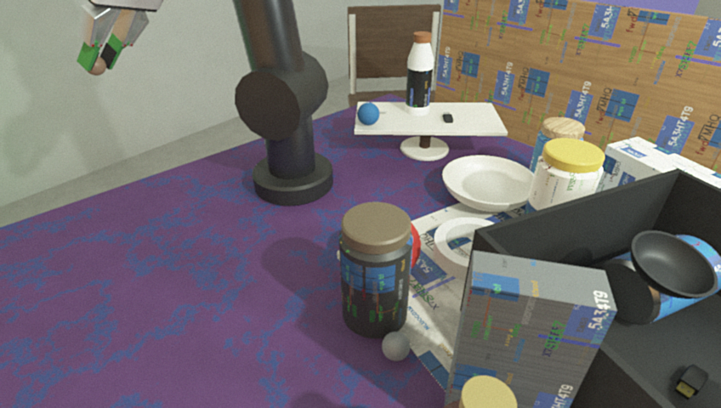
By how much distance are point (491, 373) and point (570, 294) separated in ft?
0.305

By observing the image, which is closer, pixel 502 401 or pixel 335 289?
pixel 502 401

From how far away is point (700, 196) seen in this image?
0.500 metres

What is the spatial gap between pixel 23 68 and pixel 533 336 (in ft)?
8.231

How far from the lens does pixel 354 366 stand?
1.436 ft

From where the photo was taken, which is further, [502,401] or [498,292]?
[498,292]

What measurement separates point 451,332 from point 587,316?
22.1 centimetres

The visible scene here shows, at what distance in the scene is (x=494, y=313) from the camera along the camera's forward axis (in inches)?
11.16

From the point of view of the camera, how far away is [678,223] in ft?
1.744

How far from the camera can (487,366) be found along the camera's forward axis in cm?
31.5

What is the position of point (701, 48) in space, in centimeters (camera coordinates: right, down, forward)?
(58.9, -26.8, 73.7)

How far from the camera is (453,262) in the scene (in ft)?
1.738

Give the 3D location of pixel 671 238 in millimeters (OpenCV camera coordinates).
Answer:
(321, 36, 440)

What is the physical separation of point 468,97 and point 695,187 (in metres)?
0.697

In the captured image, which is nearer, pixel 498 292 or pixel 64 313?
pixel 498 292

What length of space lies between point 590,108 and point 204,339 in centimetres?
87.5

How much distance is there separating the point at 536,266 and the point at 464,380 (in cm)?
11.1

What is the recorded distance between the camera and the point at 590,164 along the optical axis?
1.667 feet

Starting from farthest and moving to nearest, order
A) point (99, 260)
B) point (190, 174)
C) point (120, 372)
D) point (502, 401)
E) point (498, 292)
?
point (190, 174) > point (99, 260) > point (120, 372) > point (498, 292) > point (502, 401)

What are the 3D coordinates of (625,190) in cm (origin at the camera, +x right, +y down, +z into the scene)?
(30.4, -1.5, 48.9)

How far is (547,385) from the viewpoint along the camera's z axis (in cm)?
31.0

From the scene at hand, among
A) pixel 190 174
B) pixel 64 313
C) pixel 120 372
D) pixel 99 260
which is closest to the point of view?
pixel 120 372

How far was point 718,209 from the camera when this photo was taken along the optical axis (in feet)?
1.594
